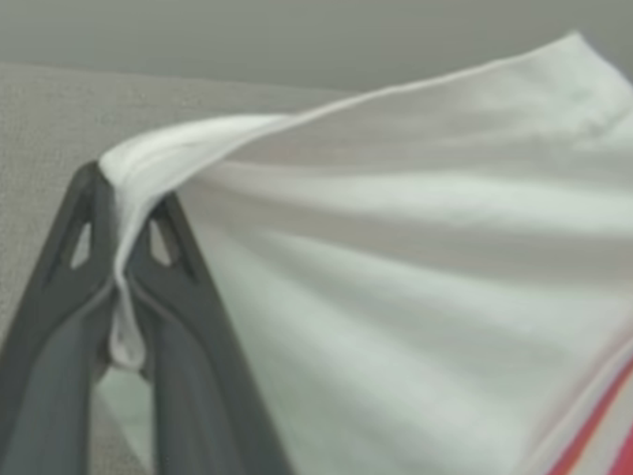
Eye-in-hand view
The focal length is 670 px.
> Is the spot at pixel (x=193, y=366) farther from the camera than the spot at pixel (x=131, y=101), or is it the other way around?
The spot at pixel (x=131, y=101).
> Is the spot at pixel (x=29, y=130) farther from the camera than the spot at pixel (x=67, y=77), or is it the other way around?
The spot at pixel (x=67, y=77).
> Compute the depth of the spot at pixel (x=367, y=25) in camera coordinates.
25.1 inches.
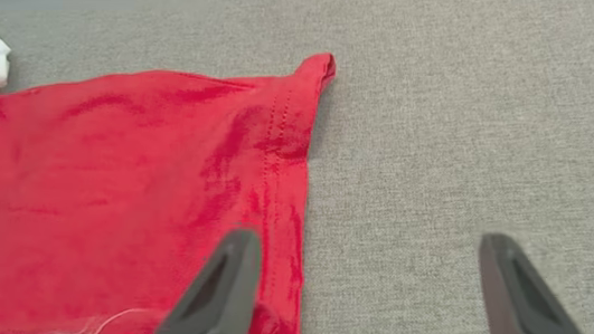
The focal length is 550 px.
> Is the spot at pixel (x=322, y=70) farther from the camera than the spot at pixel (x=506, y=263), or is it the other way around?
The spot at pixel (x=322, y=70).
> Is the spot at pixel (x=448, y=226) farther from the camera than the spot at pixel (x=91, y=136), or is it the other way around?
The spot at pixel (x=91, y=136).
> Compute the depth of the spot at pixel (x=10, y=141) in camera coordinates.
11.3 inches.
